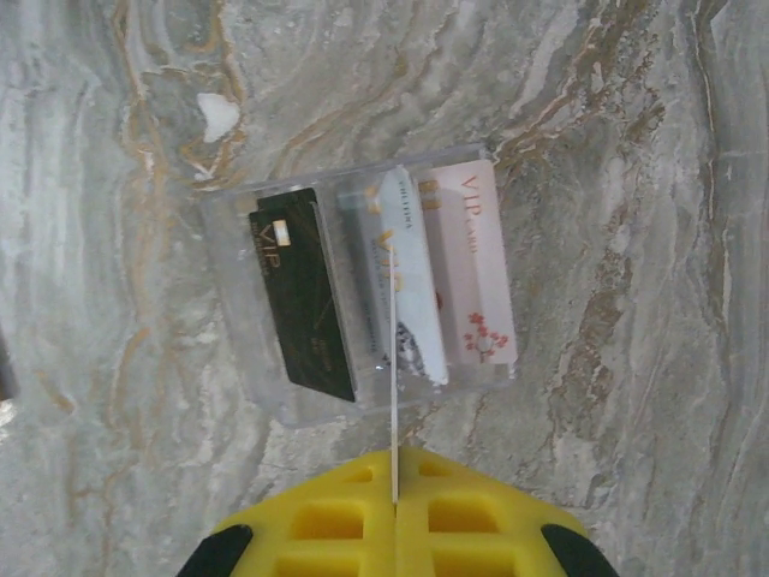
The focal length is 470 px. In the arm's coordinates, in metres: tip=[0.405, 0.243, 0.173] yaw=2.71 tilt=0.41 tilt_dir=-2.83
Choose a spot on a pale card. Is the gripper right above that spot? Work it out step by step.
Pale card: pixel (477, 271)
Going straight down, the gripper lands at: (307, 328)
Gap right in the image ≈ 0.069 m
Gap up in the image ≈ 0.025 m
Image right, in the arm's axes = (cos(yaw), sin(yaw)) = (cos(2.71), sin(2.71)) = (-0.908, 0.418)
Image up, in the arm's axes = (-sin(yaw), cos(yaw)) = (-0.418, -0.908)
Move = gap right × image right + gap up × image up = 0.069 × (-0.908, 0.418) + 0.025 × (-0.418, -0.908) = (-0.073, 0.006) m
Target = tip + move = (0.405, 0.243) + (-0.073, 0.006) = (0.332, 0.249) m
Distance to move = √((-0.073)² + 0.006²) = 0.073 m
Lined up (within 0.02 m)? 0.073 ≥ 0.02, so no
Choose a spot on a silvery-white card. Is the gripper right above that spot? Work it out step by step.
Silvery-white card: pixel (412, 283)
Going straight down, the gripper lands at: (307, 328)
Gap right in the image ≈ 0.040 m
Gap up in the image ≈ 0.021 m
Image right, in the arm's axes = (cos(yaw), sin(yaw)) = (cos(2.71), sin(2.71)) = (-0.908, 0.418)
Image up, in the arm's axes = (-sin(yaw), cos(yaw)) = (-0.418, -0.908)
Move = gap right × image right + gap up × image up = 0.040 × (-0.908, 0.418) + 0.021 × (-0.418, -0.908) = (-0.045, -0.002) m
Target = tip + move = (0.405, 0.243) + (-0.045, -0.002) = (0.360, 0.241) m
Distance to move = √((-0.045)² + (-0.002)²) = 0.045 m
Lined up (within 0.02 m)? 0.045 ≥ 0.02, so no
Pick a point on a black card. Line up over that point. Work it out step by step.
Black card: pixel (303, 295)
Going straight down, the gripper lands at: (307, 328)
Gap right in the image ≈ 0.000 m
Gap up in the image ≈ 0.015 m
Image right, in the arm's axes = (cos(yaw), sin(yaw)) = (cos(2.71), sin(2.71)) = (-0.908, 0.418)
Image up, in the arm's axes = (-sin(yaw), cos(yaw)) = (-0.418, -0.908)
Move = gap right × image right + gap up × image up = 0.000 × (-0.908, 0.418) + 0.015 × (-0.418, -0.908) = (-0.006, -0.014) m
Target = tip + move = (0.405, 0.243) + (-0.006, -0.014) = (0.399, 0.229) m
Distance to move = √((-0.006)² + (-0.014)²) = 0.015 m
Lined up before the move (within 0.02 m)? 0.015 < 0.02, so yes
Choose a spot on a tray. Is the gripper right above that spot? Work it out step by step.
Tray: pixel (234, 271)
Going straight down, the gripper lands at: (307, 328)
Gap right in the image ≈ -0.028 m
Gap up in the image ≈ 0.022 m
Image right, in the arm's axes = (cos(yaw), sin(yaw)) = (cos(2.71), sin(2.71)) = (-0.908, 0.418)
Image up, in the arm's axes = (-sin(yaw), cos(yaw)) = (-0.418, -0.908)
Move = gap right × image right + gap up × image up = -0.028 × (-0.908, 0.418) + 0.022 × (-0.418, -0.908) = (0.016, -0.032) m
Target = tip + move = (0.405, 0.243) + (0.016, -0.032) = (0.421, 0.211) m
Distance to move = √(0.016² + (-0.032)²) = 0.036 m
Lined up (within 0.02 m)? 0.036 ≥ 0.02, so no
